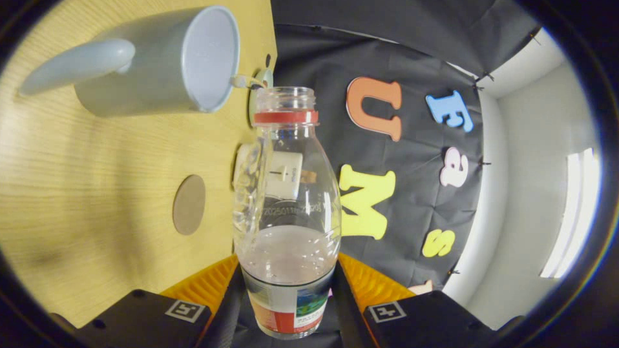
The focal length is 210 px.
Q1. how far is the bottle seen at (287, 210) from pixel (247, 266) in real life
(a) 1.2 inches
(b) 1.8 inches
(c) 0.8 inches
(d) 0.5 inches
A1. b

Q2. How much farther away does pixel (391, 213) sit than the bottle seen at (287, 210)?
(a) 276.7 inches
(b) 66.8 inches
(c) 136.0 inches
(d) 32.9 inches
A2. d

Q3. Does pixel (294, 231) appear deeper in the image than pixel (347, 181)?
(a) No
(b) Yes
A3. a

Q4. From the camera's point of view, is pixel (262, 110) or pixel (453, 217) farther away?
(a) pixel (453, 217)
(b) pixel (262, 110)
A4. a

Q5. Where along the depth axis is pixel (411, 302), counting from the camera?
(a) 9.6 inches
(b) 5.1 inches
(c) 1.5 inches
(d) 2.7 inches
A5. d

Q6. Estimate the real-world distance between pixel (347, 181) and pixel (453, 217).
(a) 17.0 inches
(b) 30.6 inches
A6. b

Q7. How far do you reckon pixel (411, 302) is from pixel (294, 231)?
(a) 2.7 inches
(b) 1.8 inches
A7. a

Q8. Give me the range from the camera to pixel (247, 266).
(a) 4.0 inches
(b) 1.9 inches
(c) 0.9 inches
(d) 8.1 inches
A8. a

